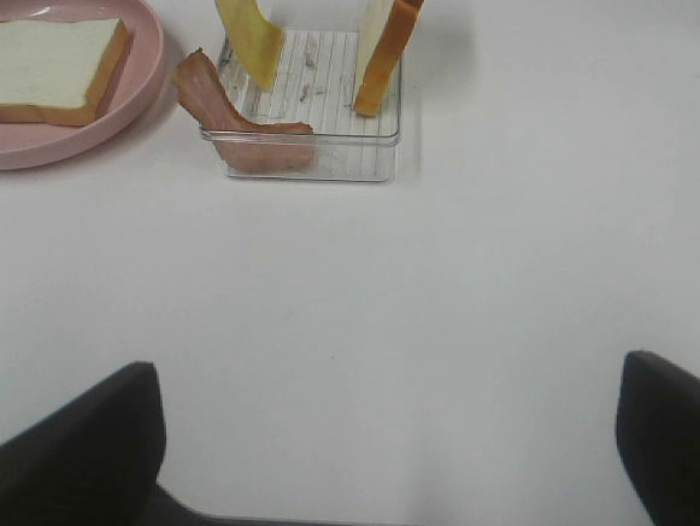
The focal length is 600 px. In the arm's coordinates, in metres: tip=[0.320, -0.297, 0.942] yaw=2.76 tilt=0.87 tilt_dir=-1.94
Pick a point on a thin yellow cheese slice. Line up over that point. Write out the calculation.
Thin yellow cheese slice: pixel (256, 38)
Where the gripper would land: (379, 508)
Error right in the picture ≈ -0.098 m
Error up in the picture ≈ 0.342 m
Picture right, in the arm's axes = (cos(yaw), sin(yaw)) = (cos(2.76), sin(2.76)) = (-0.928, 0.372)
Picture up, in the arm's axes = (-sin(yaw), cos(yaw)) = (-0.372, -0.928)
Move = error right * picture right + error up * picture up = -0.098 * (-0.928, 0.372) + 0.342 * (-0.372, -0.928) = (-0.036, -0.354) m
New position = tip + move = (0.320, -0.297) + (-0.036, -0.354) = (0.284, -0.651) m
Distance to move = sqrt((-0.036)^2 + (-0.354)^2) = 0.356 m
Already lined up (within 0.02 m)? 0.356 >= 0.02, so no
